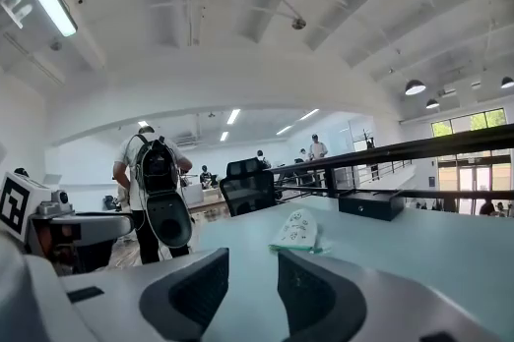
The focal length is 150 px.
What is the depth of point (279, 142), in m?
5.44
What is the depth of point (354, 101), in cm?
336.5
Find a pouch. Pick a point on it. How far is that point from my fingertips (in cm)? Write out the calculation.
Where the fingertips would meet: at (240, 244), depth ≈ 10.7 cm
Pouch: at (296, 229), depth ≈ 46.0 cm
Ahead = object depth - fingertip depth = 46.0 - 10.7 = 35.3 cm
Right of the fingertips ≈ 16.2 cm
Down from the fingertips ≈ 12.6 cm
Straight-line distance = √(ahead² + right² + down²) = √(35.3² + 16.2² + 12.6²) = 40.8 cm
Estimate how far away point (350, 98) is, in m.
3.30
